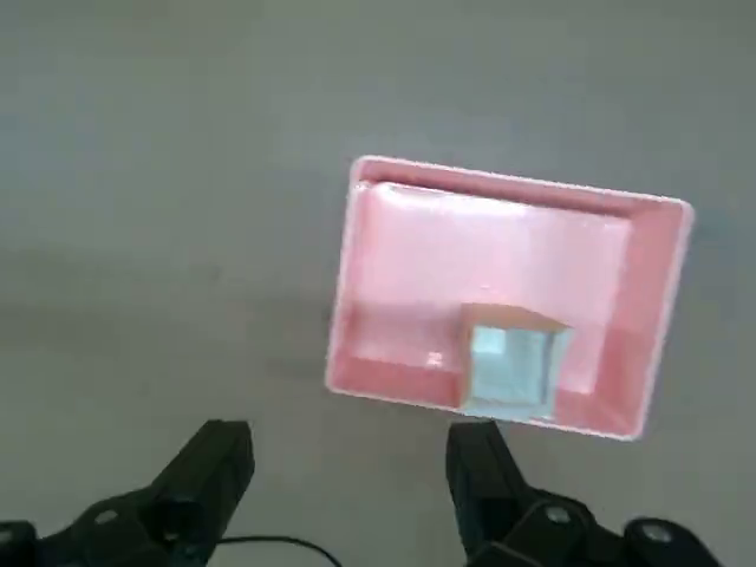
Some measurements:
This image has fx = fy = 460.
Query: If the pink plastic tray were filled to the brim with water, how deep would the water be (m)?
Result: 0.098
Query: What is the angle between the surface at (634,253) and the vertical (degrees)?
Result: 4
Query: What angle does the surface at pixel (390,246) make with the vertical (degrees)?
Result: 90
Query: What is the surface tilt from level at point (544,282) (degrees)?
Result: 0
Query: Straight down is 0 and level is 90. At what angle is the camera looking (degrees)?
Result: 8
